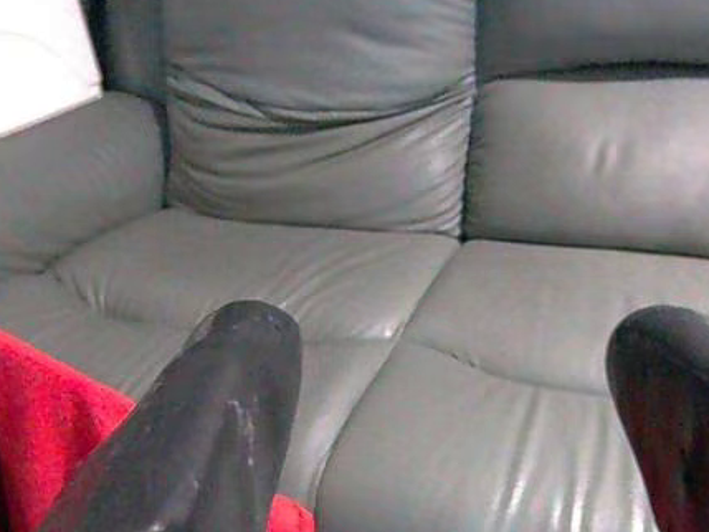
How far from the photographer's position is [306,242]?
97.2 cm

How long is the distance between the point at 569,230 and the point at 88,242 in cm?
68.7

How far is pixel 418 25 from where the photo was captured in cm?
93.9

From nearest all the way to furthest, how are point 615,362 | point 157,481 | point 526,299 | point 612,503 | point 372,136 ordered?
point 157,481, point 615,362, point 612,503, point 526,299, point 372,136

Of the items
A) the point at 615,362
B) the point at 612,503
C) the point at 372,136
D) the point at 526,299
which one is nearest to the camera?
the point at 615,362

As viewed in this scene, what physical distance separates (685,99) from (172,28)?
2.445 feet

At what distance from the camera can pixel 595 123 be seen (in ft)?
2.911

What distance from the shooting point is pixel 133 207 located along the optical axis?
1089 millimetres

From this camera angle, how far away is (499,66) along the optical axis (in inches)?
37.70

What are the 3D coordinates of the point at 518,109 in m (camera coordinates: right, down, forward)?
(0.230, -0.218, 0.939)

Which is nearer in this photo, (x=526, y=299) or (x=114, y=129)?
(x=526, y=299)

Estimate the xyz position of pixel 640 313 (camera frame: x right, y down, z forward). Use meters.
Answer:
(0.042, 0.007, 0.096)

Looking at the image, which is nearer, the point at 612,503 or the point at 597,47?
the point at 612,503

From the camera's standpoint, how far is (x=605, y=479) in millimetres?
525

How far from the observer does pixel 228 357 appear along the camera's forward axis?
0.080 m

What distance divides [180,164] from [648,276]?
0.726 m

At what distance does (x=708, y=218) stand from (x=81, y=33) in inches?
38.75

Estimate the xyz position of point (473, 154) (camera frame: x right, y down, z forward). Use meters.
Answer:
(0.174, -0.161, 0.977)

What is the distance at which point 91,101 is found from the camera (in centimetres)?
114.5

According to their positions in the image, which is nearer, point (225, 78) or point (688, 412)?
point (688, 412)

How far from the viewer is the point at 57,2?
1.085 metres

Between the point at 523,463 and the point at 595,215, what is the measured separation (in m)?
0.438

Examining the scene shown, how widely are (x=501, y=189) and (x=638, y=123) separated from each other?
0.199 meters
